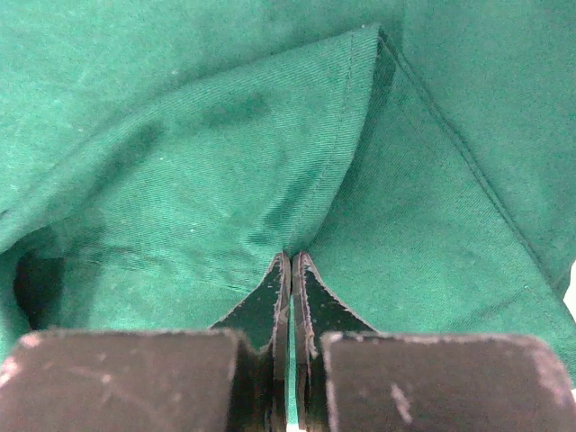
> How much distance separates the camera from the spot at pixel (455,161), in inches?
I'd say 5 inches.
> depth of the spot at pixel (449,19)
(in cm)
It's 13 centimetres away.
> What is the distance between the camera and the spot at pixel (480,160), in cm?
Roughly 14 centimetres from the viewpoint.
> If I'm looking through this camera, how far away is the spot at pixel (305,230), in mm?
Maybe 145 millimetres.
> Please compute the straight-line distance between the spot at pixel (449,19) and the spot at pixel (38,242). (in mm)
roughly 177 millimetres
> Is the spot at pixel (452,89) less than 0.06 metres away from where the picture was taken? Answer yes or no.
no
